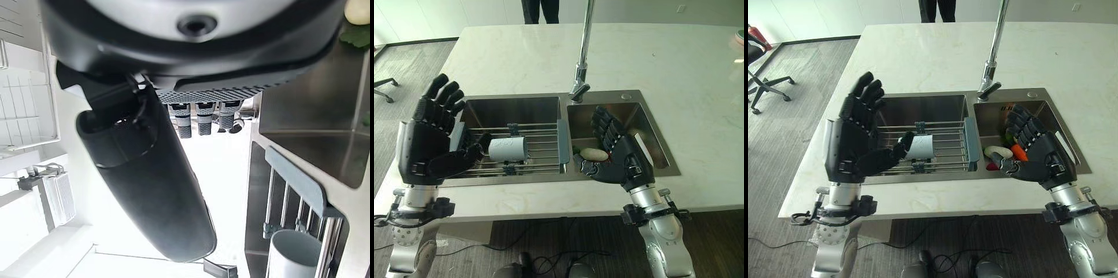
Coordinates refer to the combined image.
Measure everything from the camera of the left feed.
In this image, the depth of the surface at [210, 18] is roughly 4.0 cm.
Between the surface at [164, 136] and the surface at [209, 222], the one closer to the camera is the surface at [164, 136].
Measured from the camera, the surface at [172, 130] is 6.2 cm away.
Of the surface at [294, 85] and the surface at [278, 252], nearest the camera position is the surface at [278, 252].
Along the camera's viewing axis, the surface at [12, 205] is 132.4 cm out.
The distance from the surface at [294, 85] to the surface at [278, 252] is 30.0 cm.
